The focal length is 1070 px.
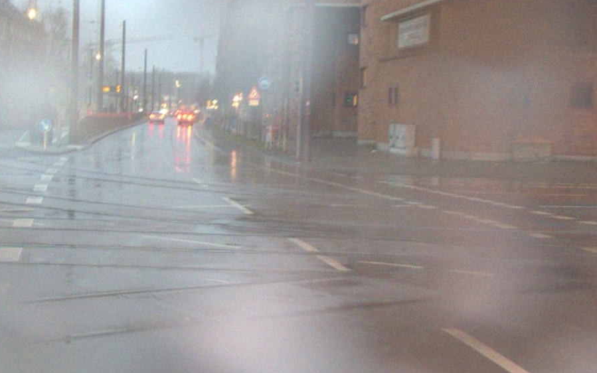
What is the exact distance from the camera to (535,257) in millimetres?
12700

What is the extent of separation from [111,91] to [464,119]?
15.6m

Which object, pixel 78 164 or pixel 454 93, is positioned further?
pixel 454 93

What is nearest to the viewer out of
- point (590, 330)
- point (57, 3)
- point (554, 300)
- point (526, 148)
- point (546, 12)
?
point (590, 330)

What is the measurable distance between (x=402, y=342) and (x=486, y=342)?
0.60 m

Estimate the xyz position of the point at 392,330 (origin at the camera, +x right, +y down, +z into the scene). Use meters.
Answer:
(0.68, 1.00, 8.03)

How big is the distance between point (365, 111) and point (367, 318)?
5181 centimetres

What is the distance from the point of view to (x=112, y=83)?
3649 centimetres

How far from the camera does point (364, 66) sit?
197 feet

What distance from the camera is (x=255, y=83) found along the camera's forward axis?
225 ft

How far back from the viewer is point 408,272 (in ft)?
37.0

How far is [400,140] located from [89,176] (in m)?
18.5

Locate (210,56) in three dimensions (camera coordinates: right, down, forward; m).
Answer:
(-4.74, -6.63, 57.17)

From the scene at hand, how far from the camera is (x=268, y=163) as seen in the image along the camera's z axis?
57670 mm

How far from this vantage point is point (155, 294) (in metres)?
9.40

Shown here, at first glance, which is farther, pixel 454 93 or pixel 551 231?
pixel 454 93

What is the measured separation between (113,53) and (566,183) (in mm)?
19279

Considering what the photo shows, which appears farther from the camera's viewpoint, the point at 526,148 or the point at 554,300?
the point at 526,148

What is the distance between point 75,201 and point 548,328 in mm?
29676

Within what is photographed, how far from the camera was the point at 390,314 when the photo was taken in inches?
348

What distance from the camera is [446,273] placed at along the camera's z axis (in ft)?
37.0

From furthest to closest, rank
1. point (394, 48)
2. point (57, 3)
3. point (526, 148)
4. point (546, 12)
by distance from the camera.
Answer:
point (394, 48), point (546, 12), point (526, 148), point (57, 3)

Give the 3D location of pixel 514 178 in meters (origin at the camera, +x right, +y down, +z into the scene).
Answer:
(8.73, -0.33, 44.50)
